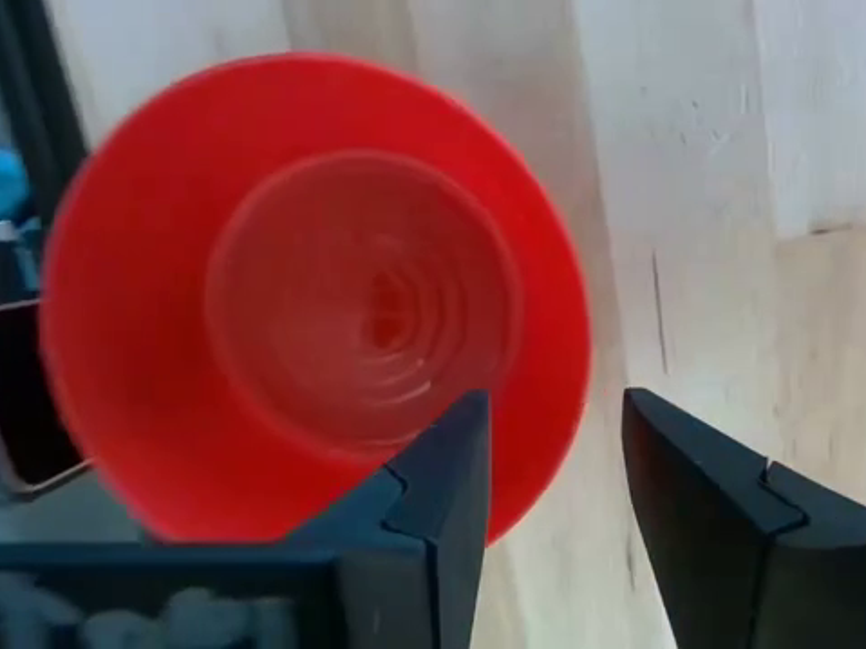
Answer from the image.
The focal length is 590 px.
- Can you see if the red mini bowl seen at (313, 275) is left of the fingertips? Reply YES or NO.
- YES
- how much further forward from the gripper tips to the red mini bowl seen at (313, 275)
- Roughly 6.2 centimeters ahead of the tips.
